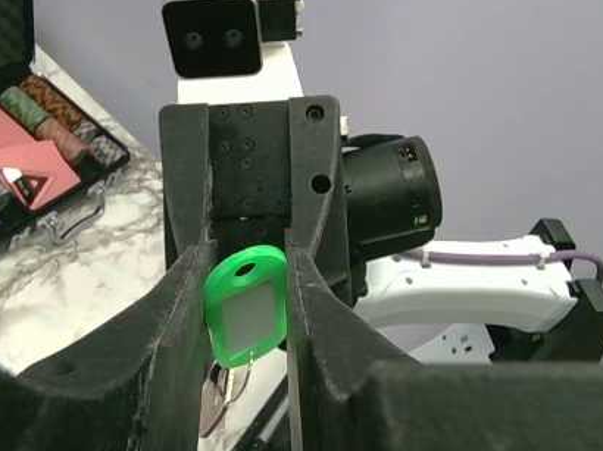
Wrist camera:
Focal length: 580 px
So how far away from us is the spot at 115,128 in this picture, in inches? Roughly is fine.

Approximately 36 in.

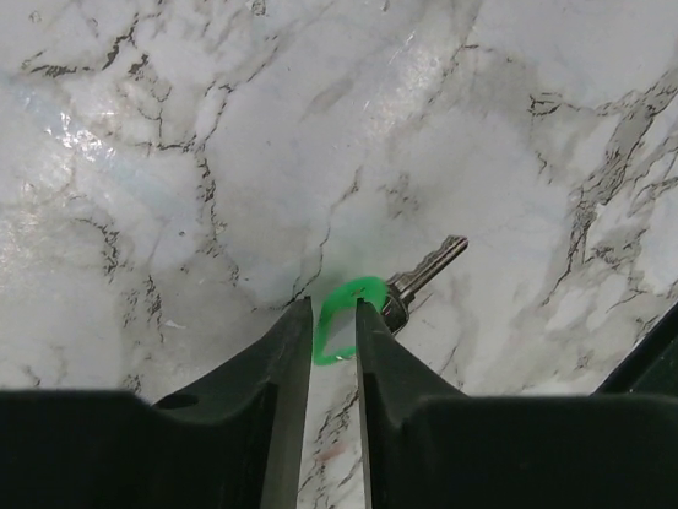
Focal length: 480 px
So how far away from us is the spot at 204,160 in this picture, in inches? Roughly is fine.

Approximately 6 in.

